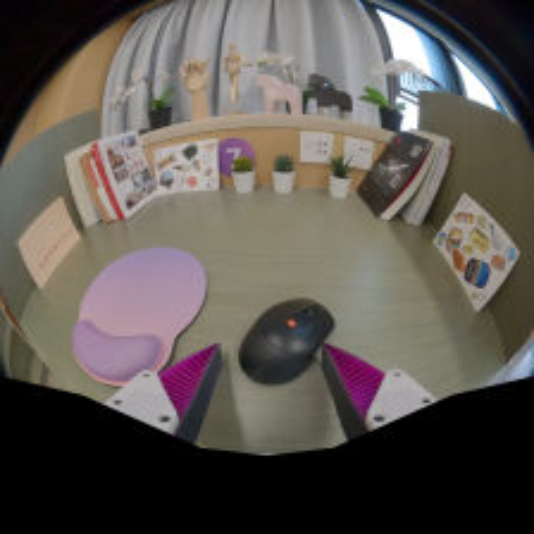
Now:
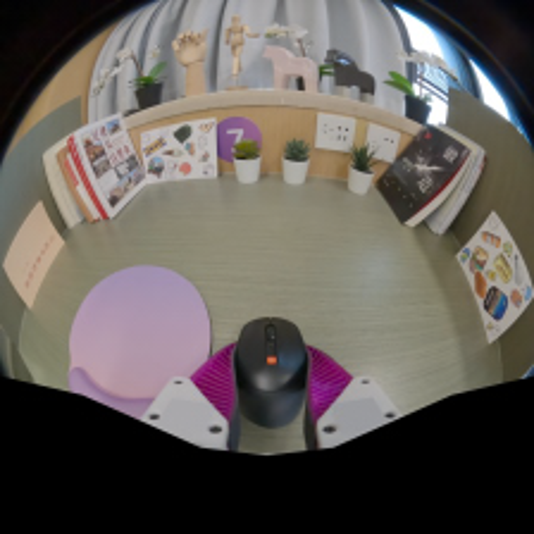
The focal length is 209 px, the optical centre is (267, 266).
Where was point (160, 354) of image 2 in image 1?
[165, 304]
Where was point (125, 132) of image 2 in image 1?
[140, 147]
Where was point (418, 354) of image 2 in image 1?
[391, 309]
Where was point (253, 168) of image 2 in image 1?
[249, 179]
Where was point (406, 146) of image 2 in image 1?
[381, 153]
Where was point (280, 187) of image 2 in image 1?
[271, 195]
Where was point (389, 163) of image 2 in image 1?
[366, 170]
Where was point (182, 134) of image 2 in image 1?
[189, 152]
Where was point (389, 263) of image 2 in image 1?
[361, 244]
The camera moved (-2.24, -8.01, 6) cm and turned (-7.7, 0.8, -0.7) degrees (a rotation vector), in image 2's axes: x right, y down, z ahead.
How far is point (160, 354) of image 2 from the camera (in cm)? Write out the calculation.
Same point in image 1: (165, 304)
Lens distortion: too large to triangulate
Depth ≈ 18.8 cm
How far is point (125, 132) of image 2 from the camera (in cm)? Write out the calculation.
Same point in image 1: (140, 147)
Lens distortion: too large to triangulate
Depth ≈ 35.2 cm
